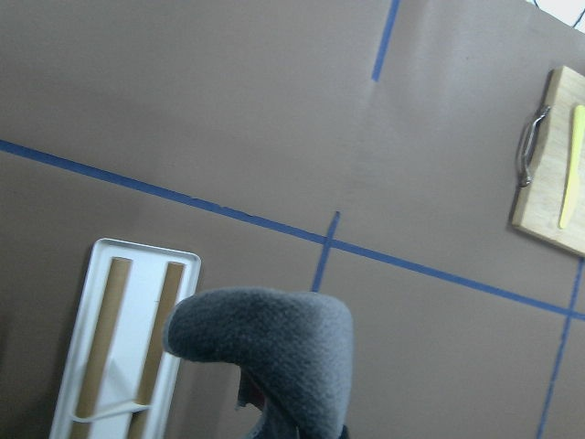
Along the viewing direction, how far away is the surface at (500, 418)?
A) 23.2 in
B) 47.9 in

A)

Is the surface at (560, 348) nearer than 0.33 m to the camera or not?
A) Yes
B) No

B)

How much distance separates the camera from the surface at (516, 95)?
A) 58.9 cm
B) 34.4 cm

A)

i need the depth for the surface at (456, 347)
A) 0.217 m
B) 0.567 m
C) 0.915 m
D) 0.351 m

B)

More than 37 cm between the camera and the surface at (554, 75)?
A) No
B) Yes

B)

